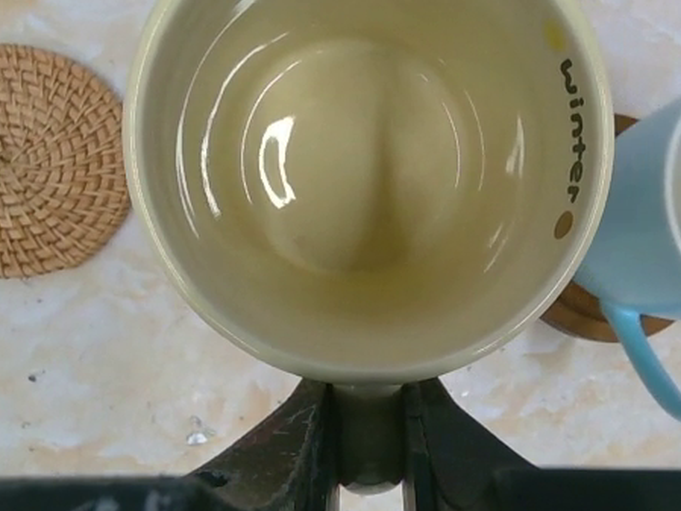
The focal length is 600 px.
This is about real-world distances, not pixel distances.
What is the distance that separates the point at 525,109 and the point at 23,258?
0.212m

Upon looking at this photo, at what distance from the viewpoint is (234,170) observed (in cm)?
13.5

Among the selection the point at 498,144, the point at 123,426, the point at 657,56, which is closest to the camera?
the point at 498,144

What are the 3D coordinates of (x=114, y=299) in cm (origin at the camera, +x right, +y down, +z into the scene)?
(-9.4, 1.9, 25.7)

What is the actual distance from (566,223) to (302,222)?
0.061 metres

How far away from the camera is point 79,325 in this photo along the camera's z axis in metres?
0.255

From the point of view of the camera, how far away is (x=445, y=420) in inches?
3.74

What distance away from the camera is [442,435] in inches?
3.47

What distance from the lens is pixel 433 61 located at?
13.6 centimetres

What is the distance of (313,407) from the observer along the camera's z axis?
10.2cm

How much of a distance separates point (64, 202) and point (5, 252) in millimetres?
30

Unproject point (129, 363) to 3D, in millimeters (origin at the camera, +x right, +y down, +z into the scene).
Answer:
(-88, 45, 255)

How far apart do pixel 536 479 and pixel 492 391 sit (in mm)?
246

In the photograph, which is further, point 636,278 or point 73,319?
point 73,319

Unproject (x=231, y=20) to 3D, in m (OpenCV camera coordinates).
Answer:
(-0.021, -0.045, 0.117)

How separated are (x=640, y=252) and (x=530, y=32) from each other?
0.105 meters

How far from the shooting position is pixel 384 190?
14.2cm

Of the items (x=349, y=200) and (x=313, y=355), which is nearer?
(x=313, y=355)

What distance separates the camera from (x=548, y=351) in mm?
273

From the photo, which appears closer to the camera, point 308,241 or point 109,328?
point 308,241

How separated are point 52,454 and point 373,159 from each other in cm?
19.5

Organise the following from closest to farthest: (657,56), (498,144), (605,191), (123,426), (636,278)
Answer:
(605,191) < (498,144) < (636,278) < (123,426) < (657,56)

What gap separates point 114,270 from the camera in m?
0.258
